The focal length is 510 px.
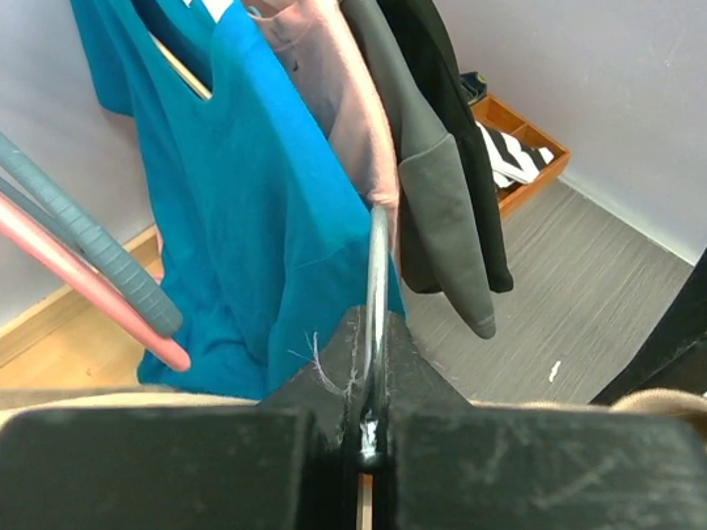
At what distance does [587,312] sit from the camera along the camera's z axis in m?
0.700

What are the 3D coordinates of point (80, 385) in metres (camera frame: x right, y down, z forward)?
(-0.340, 0.150, 0.652)

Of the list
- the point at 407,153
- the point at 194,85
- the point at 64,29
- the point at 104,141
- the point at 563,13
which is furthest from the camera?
the point at 563,13

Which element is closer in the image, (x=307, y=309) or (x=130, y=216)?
(x=307, y=309)

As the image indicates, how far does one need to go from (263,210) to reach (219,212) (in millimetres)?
110

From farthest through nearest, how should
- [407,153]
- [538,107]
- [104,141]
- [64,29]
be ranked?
[538,107]
[104,141]
[64,29]
[407,153]

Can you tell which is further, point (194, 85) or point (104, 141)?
point (104, 141)

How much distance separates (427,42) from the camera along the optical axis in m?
0.325

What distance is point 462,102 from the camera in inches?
13.81

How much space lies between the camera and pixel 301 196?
0.288 meters

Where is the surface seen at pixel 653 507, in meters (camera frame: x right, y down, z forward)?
(0.019, 0.015, 0.031)

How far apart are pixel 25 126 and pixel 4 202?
0.415 m

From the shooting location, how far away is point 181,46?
36.3 cm

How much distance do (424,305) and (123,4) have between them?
0.489m

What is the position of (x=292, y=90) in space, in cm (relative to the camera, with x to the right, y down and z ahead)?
(-3.3, -9.4, 27.8)

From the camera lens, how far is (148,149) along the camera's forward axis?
56.6cm

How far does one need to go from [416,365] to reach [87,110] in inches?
25.22

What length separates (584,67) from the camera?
0.733 metres

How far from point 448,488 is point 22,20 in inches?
24.83

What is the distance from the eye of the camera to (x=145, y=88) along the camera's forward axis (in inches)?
18.96

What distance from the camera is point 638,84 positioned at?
691 millimetres

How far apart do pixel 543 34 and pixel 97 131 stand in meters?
0.635
